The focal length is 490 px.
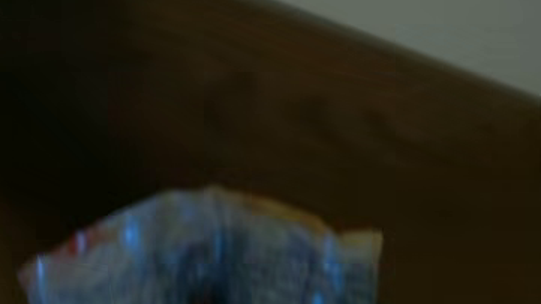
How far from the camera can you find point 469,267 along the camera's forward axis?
47.9 cm

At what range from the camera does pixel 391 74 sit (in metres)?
0.460

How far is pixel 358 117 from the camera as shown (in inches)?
16.41

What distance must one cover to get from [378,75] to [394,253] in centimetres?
15.4

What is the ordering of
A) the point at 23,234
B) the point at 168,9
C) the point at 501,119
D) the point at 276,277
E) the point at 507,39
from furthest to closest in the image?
the point at 501,119
the point at 507,39
the point at 168,9
the point at 23,234
the point at 276,277

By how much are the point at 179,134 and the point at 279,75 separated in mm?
103

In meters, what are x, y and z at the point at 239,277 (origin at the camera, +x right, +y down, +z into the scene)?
(-0.004, 0.017, 0.067)

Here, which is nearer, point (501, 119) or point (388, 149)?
point (388, 149)

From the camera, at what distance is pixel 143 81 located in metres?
0.287

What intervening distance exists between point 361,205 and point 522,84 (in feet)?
0.982

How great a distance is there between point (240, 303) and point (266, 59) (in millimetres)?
307

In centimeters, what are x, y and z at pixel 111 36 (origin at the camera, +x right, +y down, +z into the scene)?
(-9.5, -6.9, 27.9)

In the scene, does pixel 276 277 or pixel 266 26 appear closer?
pixel 276 277

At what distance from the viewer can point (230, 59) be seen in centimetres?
33.7

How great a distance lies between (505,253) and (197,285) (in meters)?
0.528

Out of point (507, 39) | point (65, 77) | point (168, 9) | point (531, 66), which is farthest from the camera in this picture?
point (531, 66)

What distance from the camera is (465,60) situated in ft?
1.654

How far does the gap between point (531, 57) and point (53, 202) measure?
0.465 meters

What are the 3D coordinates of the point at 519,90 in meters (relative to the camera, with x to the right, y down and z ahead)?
(0.281, -0.071, 0.600)

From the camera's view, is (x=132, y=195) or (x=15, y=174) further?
(x=132, y=195)

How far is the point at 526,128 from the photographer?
0.618 metres

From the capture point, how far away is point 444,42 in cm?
46.1

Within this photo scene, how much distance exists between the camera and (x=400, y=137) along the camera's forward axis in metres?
0.451
